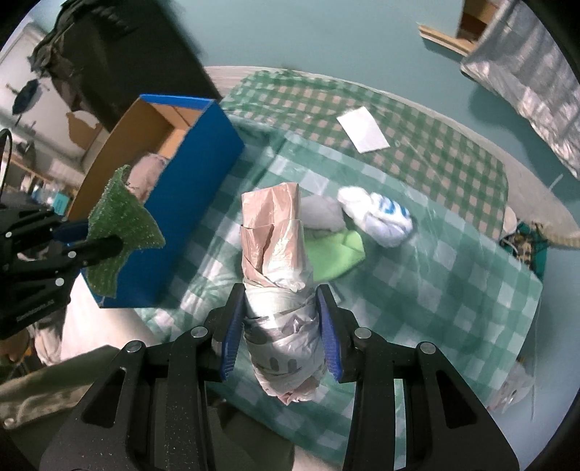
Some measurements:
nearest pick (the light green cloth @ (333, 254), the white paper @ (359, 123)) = light green cloth
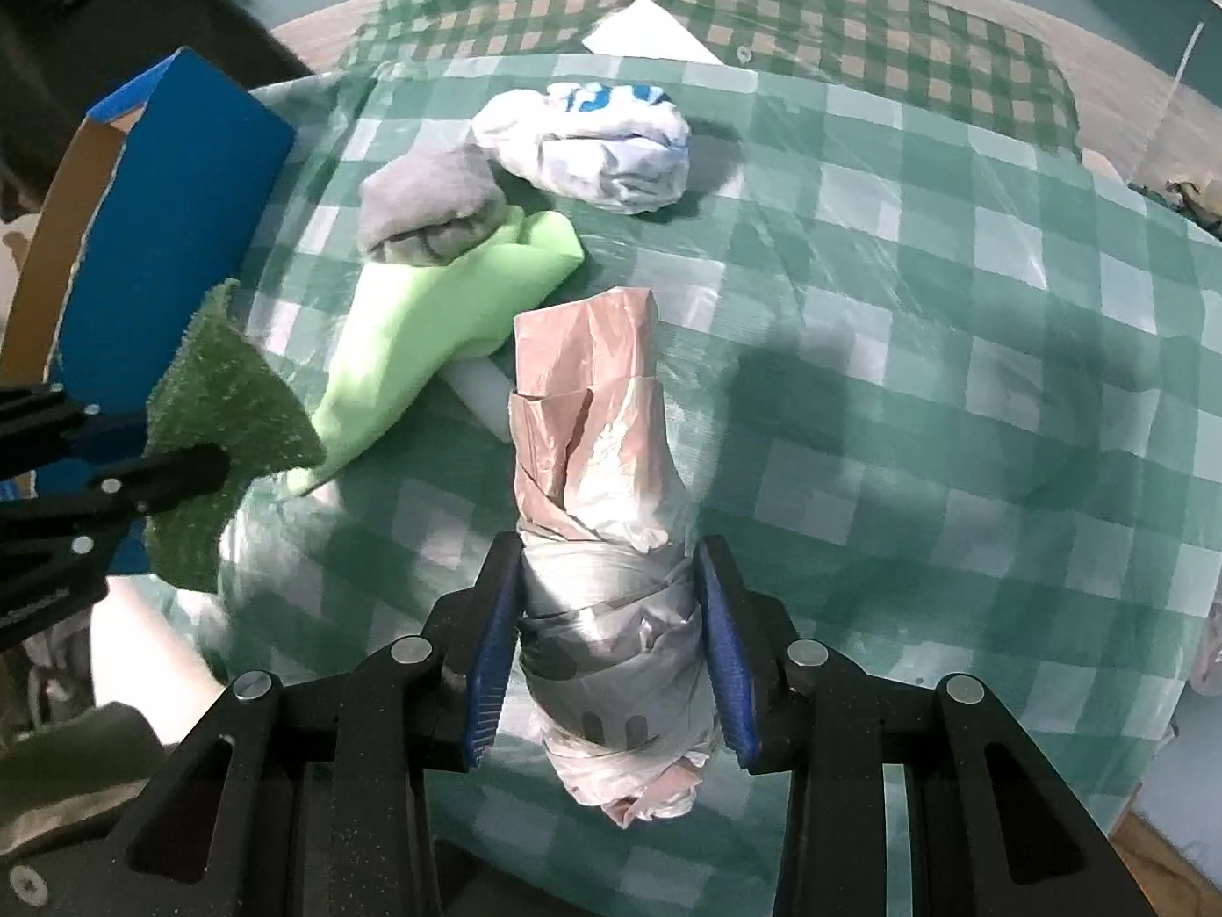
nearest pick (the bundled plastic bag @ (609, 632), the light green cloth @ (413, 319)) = bundled plastic bag
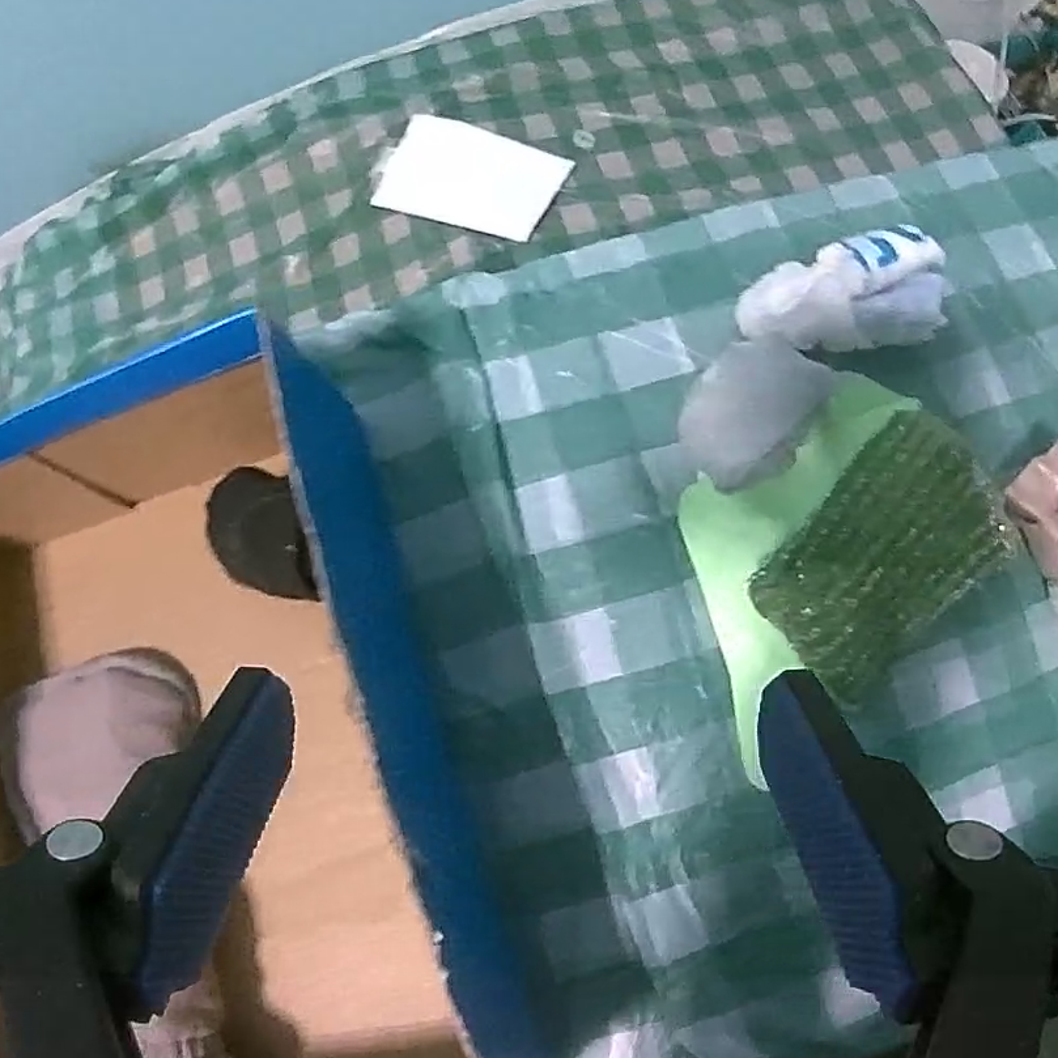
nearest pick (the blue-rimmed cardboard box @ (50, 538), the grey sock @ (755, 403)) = grey sock
